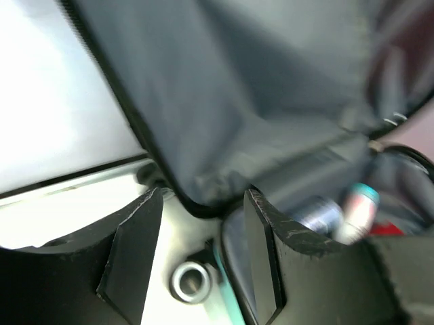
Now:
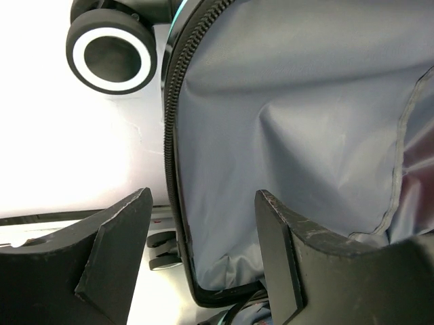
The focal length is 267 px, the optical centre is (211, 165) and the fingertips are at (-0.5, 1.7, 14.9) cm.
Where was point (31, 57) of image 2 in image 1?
out of view
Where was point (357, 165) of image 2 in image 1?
[314, 19]
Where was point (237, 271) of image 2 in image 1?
[229, 184]
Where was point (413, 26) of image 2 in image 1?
out of view
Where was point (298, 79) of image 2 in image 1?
out of view
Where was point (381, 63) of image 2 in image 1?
out of view
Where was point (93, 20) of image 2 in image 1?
out of view
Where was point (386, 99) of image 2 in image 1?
out of view
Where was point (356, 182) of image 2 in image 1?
[319, 41]
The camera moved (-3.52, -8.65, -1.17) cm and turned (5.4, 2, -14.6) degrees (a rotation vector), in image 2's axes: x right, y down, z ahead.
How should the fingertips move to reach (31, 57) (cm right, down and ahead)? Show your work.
In image 1: out of view, so can't triangulate
Depth by eye ≈ 20.3 cm
Right of the camera ≈ -13.9 cm
Down from the camera ≈ -8.3 cm
From the fingertips = (right, down, depth) - fingertips = (-13.9, -8.3, 20.3) - (-0.5, 1.7, 14.9) = (-13.4, -10.0, 5.4) cm
Between the fingers? no
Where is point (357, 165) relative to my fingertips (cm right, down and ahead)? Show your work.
In image 1: (314, 19)
Lens distortion: small
With the camera's turn undone = (314, 19) rotated by (-5.4, -2, 14.6) degrees = (328, 79)
Shift in y = 79 - 165 = -86 px
Pixels from centre = 79 - 165 = -86 px
Depth = (focal length · move down - pixels from centre · move ahead) / shift = (267 · (-8.65) - (-86) · (-1.17)) / (-86) = (-2309.55 - 100.62) / (-86) = -2410.17 / (-86) = 28.0 cm
Right of the camera = (x - centre x) · depth / focal length = (357 - 211) · 28.0 / 267 = 15.3 cm
Down from the camera = (y - centre y) · depth / focal length = (165 - 165) · 28.0 / 267 = 0.0 cm
From the fingertips = (right, down, depth) - fingertips = (15.3, 0.0, 28.0) - (-0.5, 1.7, 14.9) = (15.8, -1.7, 13.1) cm
Between the fingers? no
